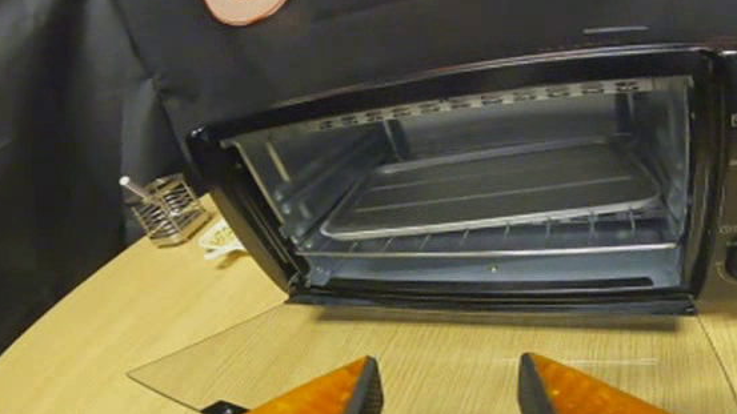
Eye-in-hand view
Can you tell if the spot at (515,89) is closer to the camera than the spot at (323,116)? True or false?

true

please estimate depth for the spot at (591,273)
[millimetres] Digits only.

215

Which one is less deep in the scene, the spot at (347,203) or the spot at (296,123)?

spot at (296,123)

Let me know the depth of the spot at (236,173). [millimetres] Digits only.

282

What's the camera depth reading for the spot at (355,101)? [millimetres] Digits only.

193

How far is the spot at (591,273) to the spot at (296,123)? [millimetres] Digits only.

212

